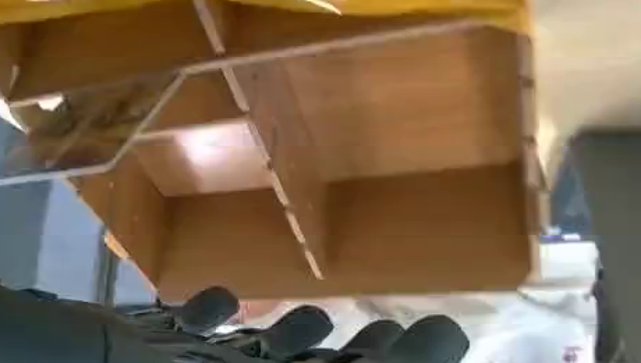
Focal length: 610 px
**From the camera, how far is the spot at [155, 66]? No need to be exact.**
Its depth is about 0.22 metres.

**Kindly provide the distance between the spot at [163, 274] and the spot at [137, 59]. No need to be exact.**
~0.15 metres

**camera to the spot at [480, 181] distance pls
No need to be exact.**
Roughly 0.29 metres from the viewpoint.

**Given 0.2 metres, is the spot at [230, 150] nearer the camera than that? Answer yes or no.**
no

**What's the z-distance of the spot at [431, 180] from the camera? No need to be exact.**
Roughly 0.30 metres.

